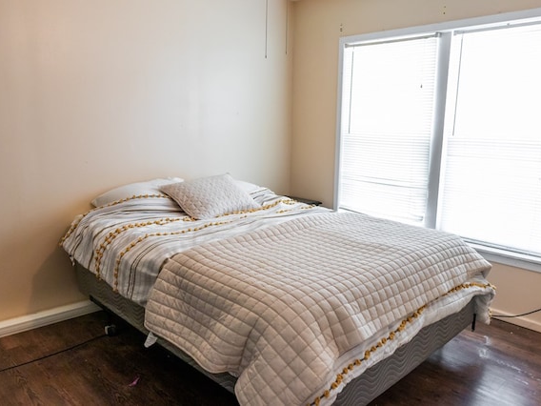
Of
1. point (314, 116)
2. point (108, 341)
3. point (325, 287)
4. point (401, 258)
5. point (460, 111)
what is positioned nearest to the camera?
point (325, 287)

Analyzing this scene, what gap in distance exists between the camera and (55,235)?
9.10ft

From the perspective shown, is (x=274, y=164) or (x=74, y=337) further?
(x=274, y=164)

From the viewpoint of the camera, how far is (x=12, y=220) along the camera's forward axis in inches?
102

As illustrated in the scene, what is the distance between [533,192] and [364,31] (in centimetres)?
175

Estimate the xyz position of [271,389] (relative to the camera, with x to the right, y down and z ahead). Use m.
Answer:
(0.00, 0.62, 1.45)

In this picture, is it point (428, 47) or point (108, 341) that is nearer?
point (108, 341)

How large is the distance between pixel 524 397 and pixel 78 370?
2.23 metres

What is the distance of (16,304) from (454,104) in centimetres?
318

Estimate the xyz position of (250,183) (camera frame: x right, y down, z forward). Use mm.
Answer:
(-164, -164, 3648)

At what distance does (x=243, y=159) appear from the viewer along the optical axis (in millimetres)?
3750

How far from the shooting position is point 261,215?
2.79 meters

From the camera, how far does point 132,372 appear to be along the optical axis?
7.37 feet

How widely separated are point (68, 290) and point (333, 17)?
2.95m

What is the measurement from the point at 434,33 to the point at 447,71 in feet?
0.95

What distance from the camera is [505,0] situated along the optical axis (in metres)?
2.72

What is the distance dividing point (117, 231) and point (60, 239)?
644 mm

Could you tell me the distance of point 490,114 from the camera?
9.57ft

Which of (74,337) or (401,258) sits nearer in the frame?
(401,258)

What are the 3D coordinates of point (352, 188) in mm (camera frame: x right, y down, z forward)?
(718, -129, 3795)

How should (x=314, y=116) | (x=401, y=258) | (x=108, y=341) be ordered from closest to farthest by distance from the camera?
(x=401, y=258), (x=108, y=341), (x=314, y=116)

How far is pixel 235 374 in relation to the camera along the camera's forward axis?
163 centimetres

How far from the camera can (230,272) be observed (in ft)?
5.88
